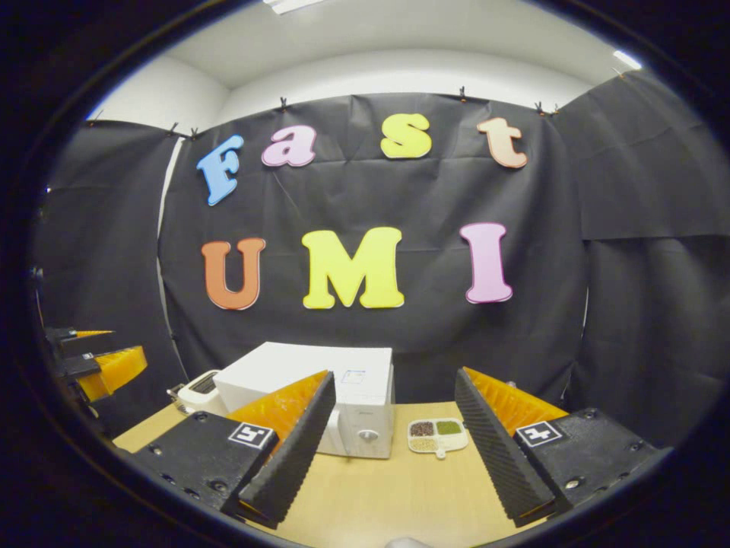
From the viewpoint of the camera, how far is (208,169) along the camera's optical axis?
797mm

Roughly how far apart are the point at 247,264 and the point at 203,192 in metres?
0.440

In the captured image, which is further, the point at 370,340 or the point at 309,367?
the point at 370,340

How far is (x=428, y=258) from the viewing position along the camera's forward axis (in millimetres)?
780

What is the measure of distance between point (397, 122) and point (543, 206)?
2.131 ft

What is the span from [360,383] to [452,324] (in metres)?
0.429

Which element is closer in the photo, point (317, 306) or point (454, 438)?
point (454, 438)

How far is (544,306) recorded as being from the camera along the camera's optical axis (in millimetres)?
692

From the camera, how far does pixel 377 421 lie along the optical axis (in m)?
0.397

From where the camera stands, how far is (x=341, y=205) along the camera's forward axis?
0.806 meters

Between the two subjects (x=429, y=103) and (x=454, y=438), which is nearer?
(x=454, y=438)

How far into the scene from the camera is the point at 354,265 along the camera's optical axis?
82.2 cm

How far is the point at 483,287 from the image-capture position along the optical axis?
0.740 m

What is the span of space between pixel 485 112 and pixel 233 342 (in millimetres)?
1494

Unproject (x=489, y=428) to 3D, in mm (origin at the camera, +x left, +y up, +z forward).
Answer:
(-50, -72, 71)

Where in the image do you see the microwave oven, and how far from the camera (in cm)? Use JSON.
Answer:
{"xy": [367, 404], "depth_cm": 39.4}

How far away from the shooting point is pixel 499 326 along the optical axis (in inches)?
28.84

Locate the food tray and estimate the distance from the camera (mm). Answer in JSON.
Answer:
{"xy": [438, 435], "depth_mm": 498}

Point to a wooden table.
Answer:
(369,495)

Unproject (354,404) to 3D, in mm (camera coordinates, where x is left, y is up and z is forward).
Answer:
(25, -278, 397)

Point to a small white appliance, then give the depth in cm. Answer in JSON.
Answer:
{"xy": [200, 390], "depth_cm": 47.7}
